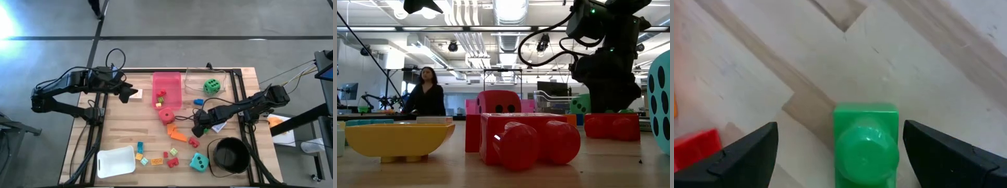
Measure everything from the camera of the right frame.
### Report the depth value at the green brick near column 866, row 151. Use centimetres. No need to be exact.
Looks like 9 cm.

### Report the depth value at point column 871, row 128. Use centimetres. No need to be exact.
It's about 9 cm away.

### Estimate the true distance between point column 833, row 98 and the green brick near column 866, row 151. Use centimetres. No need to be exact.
My estimate is 4 cm.

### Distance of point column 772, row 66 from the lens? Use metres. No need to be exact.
The camera is 0.12 m from point column 772, row 66.

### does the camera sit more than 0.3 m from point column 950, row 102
No

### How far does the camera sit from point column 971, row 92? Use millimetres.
Point column 971, row 92 sits about 114 mm away.

